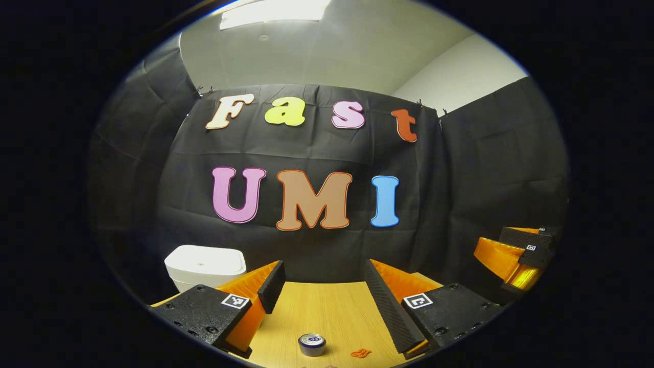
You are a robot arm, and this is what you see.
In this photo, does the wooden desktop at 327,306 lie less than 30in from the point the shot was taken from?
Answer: Yes
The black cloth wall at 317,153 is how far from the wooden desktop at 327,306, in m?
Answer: 0.767
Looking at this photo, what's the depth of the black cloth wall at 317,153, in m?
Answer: 0.747
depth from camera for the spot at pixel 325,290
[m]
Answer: 0.612
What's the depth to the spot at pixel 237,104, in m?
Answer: 0.778
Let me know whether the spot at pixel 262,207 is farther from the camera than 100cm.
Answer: No
